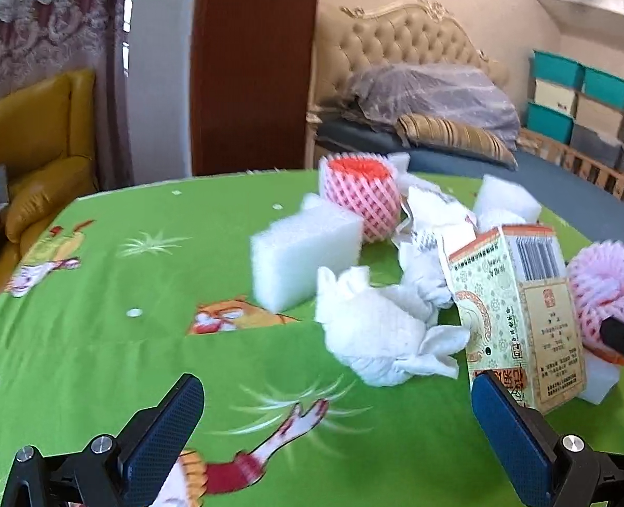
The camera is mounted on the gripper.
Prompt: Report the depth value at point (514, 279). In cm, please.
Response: 12.9

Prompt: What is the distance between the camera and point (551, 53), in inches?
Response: 84.1

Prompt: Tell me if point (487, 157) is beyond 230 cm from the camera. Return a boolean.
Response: false

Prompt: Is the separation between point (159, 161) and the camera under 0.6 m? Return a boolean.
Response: false

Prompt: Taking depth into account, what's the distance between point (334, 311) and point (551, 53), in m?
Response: 3.800

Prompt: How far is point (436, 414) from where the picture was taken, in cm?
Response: 15.3

